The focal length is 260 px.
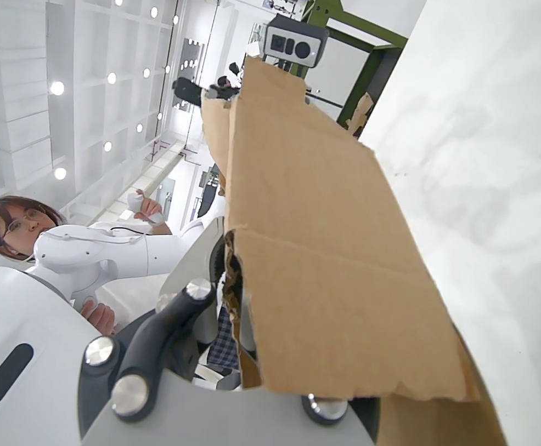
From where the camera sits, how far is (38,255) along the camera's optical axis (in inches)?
16.15

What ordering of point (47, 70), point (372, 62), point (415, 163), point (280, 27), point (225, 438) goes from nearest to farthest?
point (225, 438) → point (280, 27) → point (415, 163) → point (372, 62) → point (47, 70)

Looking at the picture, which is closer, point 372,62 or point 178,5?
point 372,62

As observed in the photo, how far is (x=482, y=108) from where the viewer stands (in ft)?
1.038

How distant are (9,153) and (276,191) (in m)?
5.162

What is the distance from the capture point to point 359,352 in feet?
0.229

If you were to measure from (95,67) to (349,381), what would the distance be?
19.854ft

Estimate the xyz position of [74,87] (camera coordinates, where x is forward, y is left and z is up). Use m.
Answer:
(3.902, 3.327, 2.303)

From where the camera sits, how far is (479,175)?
30.0 cm

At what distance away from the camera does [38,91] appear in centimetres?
348.2

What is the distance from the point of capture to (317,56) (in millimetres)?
285

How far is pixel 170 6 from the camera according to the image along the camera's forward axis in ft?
19.105

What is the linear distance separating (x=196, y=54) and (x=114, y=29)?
2.259m

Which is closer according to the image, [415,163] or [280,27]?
[280,27]

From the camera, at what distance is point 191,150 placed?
20.306 feet

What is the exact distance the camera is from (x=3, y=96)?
2.992 metres

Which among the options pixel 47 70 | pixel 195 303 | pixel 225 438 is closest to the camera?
pixel 225 438

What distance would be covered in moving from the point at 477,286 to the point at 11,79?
5191 mm

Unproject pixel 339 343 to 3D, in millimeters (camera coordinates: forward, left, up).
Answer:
(69, -17, -31)

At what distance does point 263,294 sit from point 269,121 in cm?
7.2

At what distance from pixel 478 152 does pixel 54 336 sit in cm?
56.2

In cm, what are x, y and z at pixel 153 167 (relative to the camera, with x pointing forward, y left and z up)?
(639.2, 304.5, 141.7)
